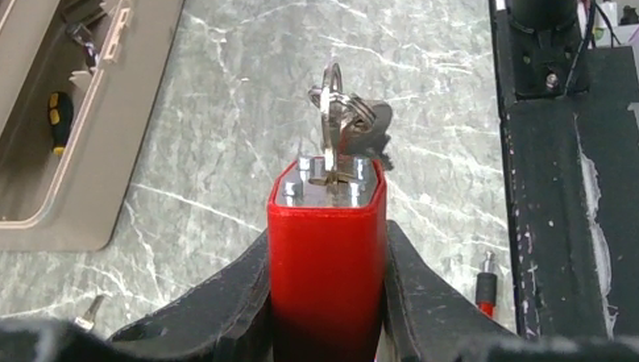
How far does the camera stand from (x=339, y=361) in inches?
3.61

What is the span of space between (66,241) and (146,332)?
54.5cm

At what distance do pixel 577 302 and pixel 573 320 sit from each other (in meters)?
0.01

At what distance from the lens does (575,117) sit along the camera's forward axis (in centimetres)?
50.8

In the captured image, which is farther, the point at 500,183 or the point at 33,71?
the point at 33,71

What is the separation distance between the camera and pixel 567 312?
440 millimetres

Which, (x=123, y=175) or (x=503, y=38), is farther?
(x=123, y=175)

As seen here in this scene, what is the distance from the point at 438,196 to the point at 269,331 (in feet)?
1.44

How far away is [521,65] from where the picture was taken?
54.0 cm

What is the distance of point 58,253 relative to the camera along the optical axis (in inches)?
24.73

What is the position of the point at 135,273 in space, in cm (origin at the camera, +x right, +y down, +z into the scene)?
(-18.3, 9.2, 58.8)

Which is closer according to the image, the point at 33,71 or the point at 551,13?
the point at 551,13

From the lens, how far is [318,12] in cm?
67.3

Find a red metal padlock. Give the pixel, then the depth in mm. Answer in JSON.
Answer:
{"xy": [327, 252], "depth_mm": 87}

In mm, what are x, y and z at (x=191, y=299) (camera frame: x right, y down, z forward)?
(-20, 19, 92)

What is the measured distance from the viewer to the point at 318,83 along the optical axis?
625 mm

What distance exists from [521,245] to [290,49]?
1.133 ft

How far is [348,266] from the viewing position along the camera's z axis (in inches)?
3.41
